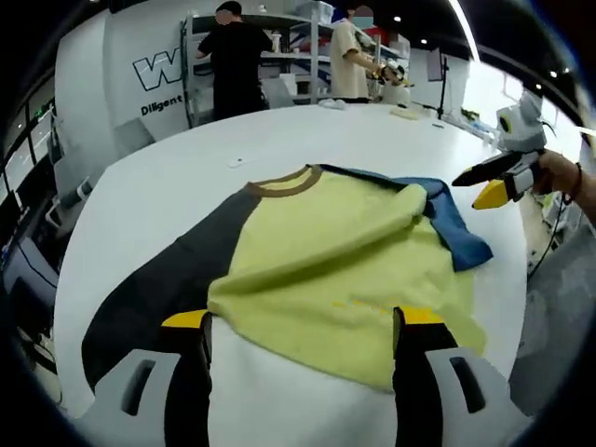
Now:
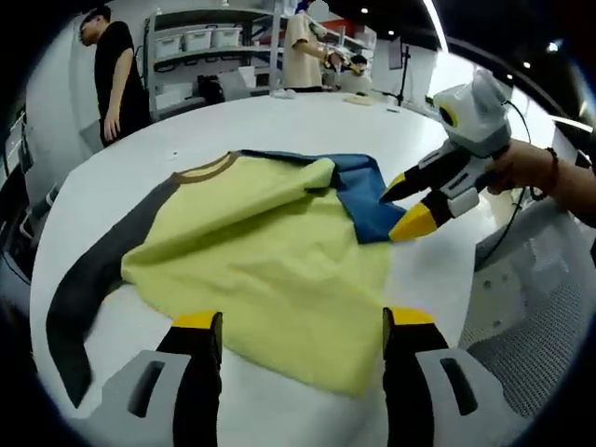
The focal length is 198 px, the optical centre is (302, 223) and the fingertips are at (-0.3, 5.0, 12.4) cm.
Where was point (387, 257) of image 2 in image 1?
[472, 282]
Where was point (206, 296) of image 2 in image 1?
[325, 331]
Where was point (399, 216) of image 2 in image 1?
[478, 244]
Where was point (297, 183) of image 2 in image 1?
[405, 212]
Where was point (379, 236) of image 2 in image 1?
[468, 264]
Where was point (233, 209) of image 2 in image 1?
[344, 236]
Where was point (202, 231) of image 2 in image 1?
[313, 260]
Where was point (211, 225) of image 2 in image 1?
[323, 254]
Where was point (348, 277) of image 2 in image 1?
[451, 303]
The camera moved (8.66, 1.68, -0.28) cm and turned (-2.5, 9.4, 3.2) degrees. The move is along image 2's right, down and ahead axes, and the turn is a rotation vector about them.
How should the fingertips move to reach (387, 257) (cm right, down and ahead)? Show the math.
Same point in image 1: (472, 282)
Lens distortion: too large to triangulate
Depth ≈ 19.9 cm
Right of the camera ≈ 9.3 cm
Down from the camera ≈ 3.7 cm
From the fingertips = (right, down, depth) - fingertips = (9.3, 3.7, 19.9) - (-0.3, 5.0, 12.4) = (9.6, -1.3, 7.5) cm
Between the fingers? no
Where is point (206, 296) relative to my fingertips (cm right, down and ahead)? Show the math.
Same point in image 1: (325, 331)
Lens distortion: too large to triangulate
Depth ≈ 15.2 cm
Right of the camera ≈ -8.5 cm
Down from the camera ≈ 6.4 cm
From the fingertips = (right, down, depth) - fingertips = (-8.5, 6.4, 15.2) - (-0.3, 5.0, 12.4) = (-8.2, 1.4, 2.8) cm
Between the fingers? no
